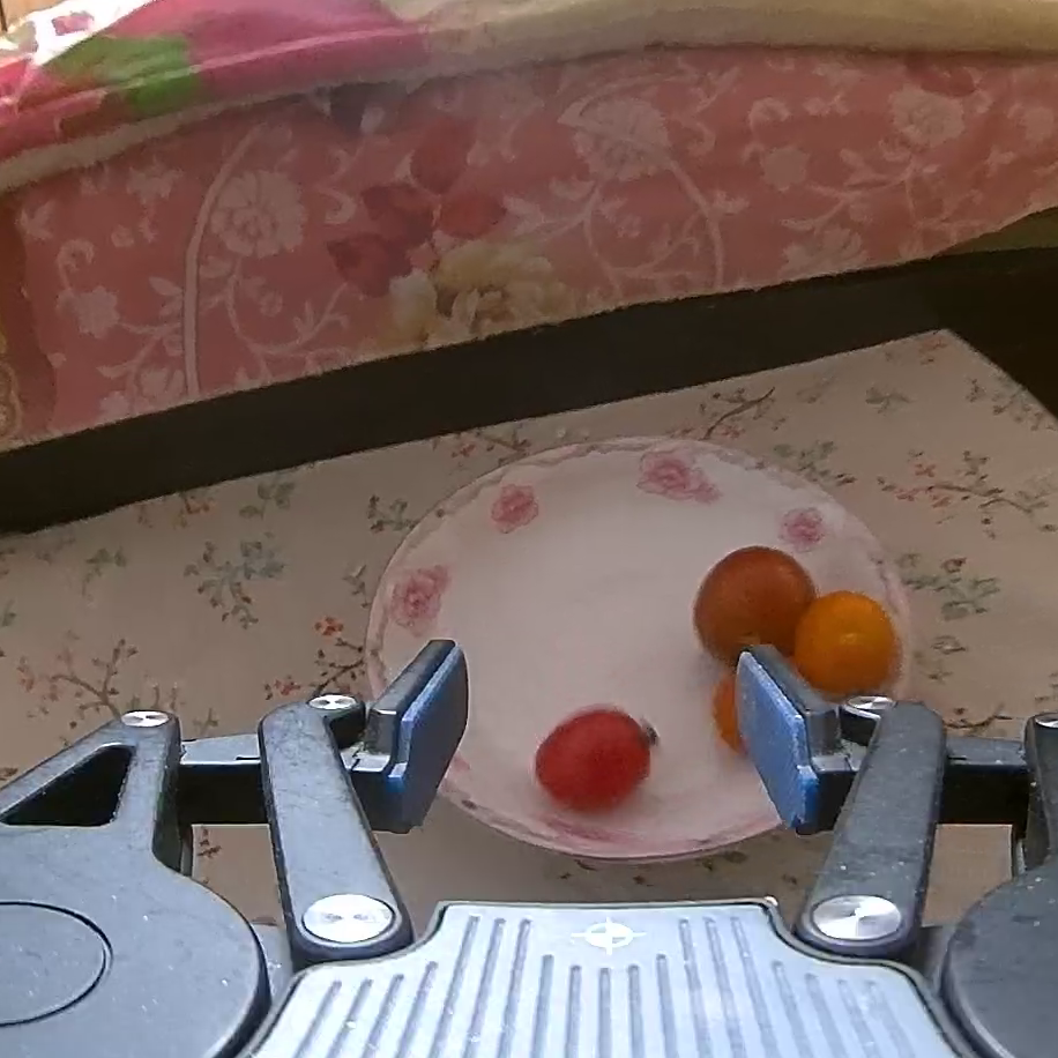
Input: If the two objects switched spots, which would shift left in the camera's view, the smaller orange located at 843,634 or the red tomato located at 594,760?
Output: the smaller orange
Input: Which side of the smaller orange located at 843,634, left or right from the camera's view, can a gripper come in from sideways with no risk of bumping the red tomato located at 594,760?
Output: right
